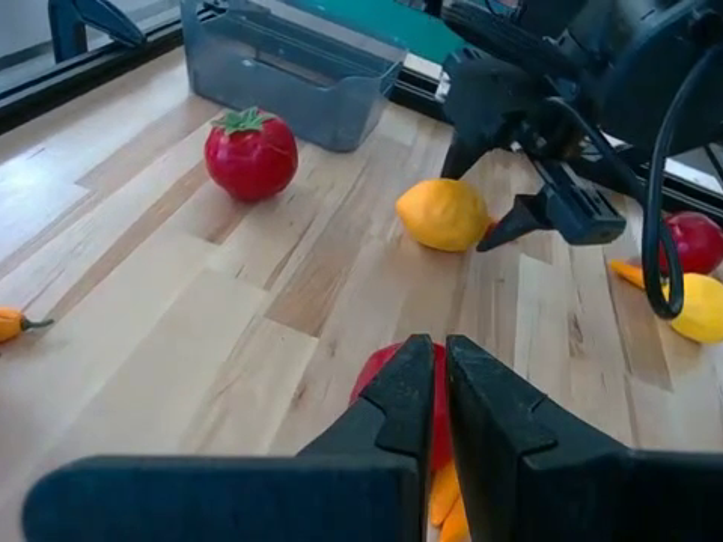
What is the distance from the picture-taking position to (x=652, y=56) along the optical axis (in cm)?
21.1

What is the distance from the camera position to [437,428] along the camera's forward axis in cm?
9.5

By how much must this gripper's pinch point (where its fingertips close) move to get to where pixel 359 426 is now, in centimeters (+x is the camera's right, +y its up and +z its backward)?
(-1.9, -0.1, 4.4)

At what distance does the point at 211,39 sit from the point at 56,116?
145 millimetres

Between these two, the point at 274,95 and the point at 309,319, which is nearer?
the point at 309,319

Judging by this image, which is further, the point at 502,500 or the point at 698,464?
the point at 502,500

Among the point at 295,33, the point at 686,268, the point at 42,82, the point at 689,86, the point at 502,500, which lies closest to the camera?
the point at 502,500

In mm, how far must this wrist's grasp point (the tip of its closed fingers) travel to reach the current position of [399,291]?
252

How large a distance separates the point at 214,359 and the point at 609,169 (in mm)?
509

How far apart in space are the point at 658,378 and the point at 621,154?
0.310 m

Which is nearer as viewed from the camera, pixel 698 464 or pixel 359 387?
pixel 698 464

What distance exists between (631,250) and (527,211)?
0.242 metres

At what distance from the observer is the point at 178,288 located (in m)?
0.314

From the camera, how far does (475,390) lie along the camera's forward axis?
0.246 feet

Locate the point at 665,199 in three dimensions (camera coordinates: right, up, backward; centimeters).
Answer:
(37.2, 8.8, -57.0)

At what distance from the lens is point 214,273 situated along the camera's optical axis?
331mm

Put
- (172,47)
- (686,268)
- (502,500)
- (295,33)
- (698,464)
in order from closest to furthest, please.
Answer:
(698,464)
(502,500)
(686,268)
(172,47)
(295,33)

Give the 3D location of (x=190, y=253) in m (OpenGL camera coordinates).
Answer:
(-0.114, 0.012, -0.338)

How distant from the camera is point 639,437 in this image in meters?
0.315

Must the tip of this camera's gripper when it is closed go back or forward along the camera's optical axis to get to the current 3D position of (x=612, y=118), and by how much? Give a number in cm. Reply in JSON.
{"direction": "forward", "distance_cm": 12.9}

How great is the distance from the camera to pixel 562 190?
29.6 centimetres

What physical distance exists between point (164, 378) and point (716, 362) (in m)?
0.425

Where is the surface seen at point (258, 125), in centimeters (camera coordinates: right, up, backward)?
(-7.3, 10.5, -35.8)

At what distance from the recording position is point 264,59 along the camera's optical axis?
563mm

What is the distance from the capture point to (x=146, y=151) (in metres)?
0.404

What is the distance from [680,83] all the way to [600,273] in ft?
0.839

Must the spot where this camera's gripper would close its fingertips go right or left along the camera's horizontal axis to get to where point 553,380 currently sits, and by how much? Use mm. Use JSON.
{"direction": "right", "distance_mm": 117}
